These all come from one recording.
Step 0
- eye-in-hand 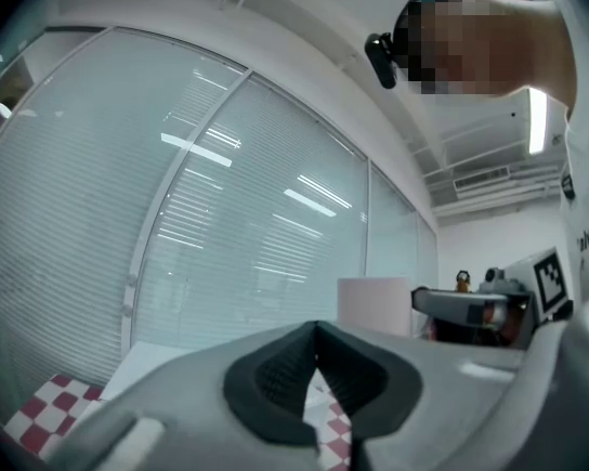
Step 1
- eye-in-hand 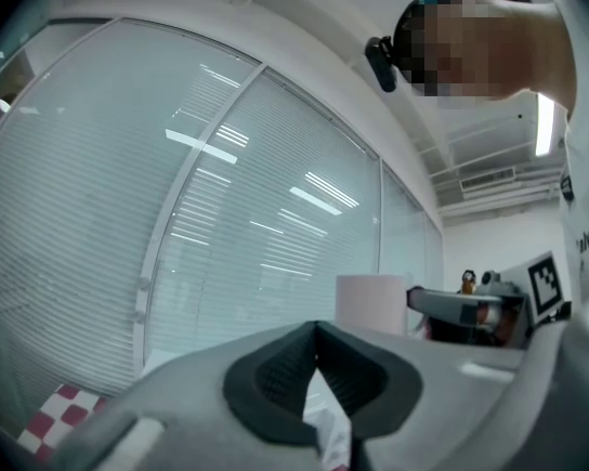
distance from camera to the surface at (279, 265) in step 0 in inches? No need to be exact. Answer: 30 in, roughly.
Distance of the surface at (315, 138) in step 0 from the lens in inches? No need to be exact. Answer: Maybe 42 in.
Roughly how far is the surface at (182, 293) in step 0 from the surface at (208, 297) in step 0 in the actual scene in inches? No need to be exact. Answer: The distance is about 4 in.
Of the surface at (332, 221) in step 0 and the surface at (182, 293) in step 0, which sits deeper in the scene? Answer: The surface at (332, 221) in step 0 is further.
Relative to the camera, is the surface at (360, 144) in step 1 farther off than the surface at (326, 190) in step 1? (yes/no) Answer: Yes.
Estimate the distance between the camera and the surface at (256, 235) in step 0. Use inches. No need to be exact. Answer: Maybe 29 in.
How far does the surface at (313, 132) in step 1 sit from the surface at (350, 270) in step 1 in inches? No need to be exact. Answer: They're about 35 in apart.
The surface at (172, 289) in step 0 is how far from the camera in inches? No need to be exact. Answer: 20 in.
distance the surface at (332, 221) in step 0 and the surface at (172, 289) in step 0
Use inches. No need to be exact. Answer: The distance is about 35 in.
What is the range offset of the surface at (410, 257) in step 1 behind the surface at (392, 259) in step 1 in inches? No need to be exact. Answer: The surface at (410, 257) in step 1 is farther by 9 in.
